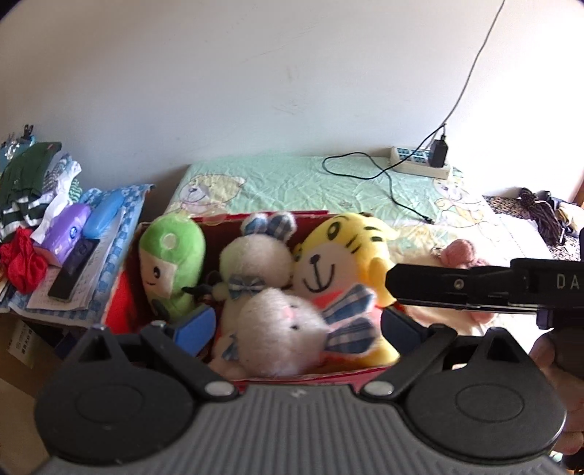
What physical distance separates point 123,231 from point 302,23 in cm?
59.2

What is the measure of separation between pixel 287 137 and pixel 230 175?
6.87 inches

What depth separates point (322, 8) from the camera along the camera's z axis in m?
0.424

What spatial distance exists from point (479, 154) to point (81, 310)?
3.554ft

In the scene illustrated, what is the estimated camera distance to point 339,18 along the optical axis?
1.445 feet

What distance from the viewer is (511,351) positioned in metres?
0.063

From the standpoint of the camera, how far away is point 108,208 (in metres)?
0.505

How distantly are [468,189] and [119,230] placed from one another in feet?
2.751

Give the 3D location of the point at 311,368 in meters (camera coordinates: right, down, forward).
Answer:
(0.008, 0.096, 0.192)

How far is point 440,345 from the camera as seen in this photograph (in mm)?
75

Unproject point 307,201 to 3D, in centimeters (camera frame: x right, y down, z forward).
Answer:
(1.4, -8.4, 54.7)

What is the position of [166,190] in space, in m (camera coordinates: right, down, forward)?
(-0.397, -0.154, 0.726)

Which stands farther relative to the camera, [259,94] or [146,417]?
[259,94]

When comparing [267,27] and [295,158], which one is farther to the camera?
[295,158]

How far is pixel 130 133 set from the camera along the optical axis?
23.00 inches

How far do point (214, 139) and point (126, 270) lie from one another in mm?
485

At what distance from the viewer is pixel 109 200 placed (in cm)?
52.3

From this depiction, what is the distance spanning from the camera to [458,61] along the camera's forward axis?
49.7 cm

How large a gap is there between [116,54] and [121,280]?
1.938 ft

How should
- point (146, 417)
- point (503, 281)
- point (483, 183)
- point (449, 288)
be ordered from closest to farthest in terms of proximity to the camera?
point (146, 417) → point (503, 281) → point (449, 288) → point (483, 183)

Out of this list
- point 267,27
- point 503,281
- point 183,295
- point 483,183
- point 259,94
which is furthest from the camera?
point 483,183

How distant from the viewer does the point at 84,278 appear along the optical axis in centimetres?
39.1

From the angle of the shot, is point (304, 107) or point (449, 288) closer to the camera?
point (449, 288)
